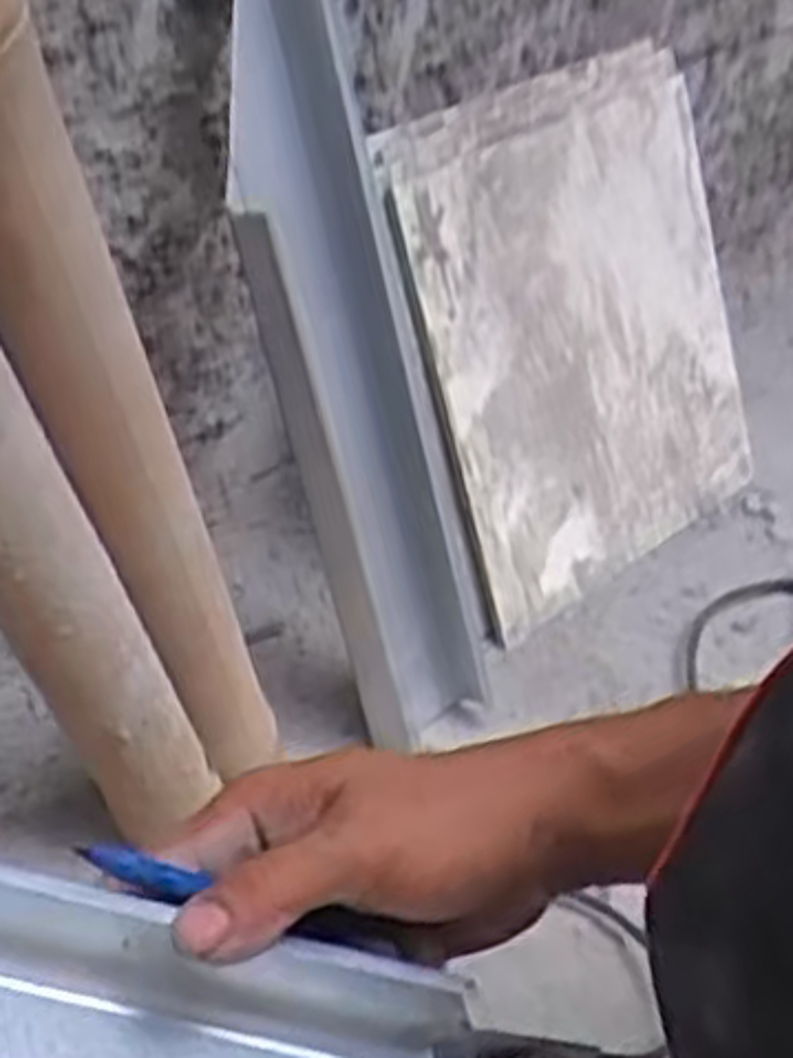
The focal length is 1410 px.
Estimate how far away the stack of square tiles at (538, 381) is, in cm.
94.8
